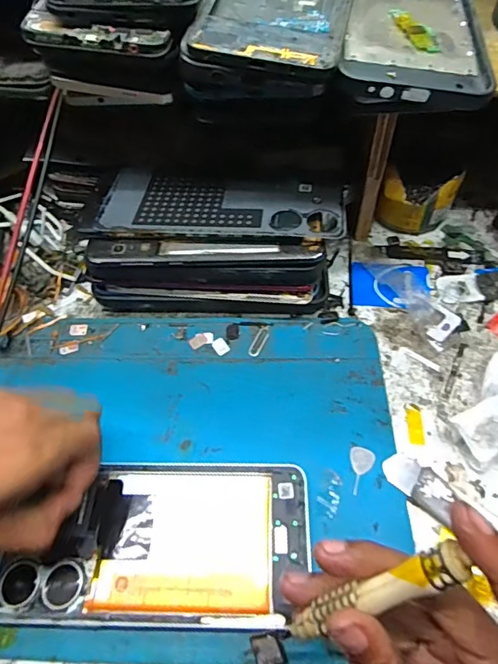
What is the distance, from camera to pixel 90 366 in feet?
1.127

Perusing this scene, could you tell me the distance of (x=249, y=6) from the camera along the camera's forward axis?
0.228m

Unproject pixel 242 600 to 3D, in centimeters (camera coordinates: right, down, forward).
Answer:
(-0.3, 13.2, 26.1)

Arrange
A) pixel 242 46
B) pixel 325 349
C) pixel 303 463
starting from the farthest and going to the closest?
1. pixel 325 349
2. pixel 303 463
3. pixel 242 46

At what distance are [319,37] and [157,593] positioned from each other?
292mm

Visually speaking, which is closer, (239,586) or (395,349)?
(239,586)

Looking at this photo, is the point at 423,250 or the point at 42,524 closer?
the point at 42,524

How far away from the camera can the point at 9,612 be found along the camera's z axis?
0.265m

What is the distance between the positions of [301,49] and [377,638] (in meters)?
0.244

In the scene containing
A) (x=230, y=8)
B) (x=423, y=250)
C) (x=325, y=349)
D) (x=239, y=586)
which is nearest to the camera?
(x=230, y=8)

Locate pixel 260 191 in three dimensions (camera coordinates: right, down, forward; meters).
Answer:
(0.008, -0.100, 0.318)

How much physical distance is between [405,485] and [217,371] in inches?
5.42

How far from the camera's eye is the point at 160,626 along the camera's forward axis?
260mm

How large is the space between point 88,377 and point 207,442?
0.097 m

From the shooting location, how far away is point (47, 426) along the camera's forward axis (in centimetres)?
23.2

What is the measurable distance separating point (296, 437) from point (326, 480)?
31 millimetres

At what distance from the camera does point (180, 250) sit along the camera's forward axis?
304mm

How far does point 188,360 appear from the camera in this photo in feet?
1.128

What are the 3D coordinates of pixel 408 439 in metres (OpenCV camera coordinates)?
(0.101, 0.065, 0.310)

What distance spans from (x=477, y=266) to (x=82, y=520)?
33.3 cm

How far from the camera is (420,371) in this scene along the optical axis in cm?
33.3

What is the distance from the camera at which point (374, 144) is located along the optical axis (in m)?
0.309

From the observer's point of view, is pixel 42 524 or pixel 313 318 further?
pixel 313 318
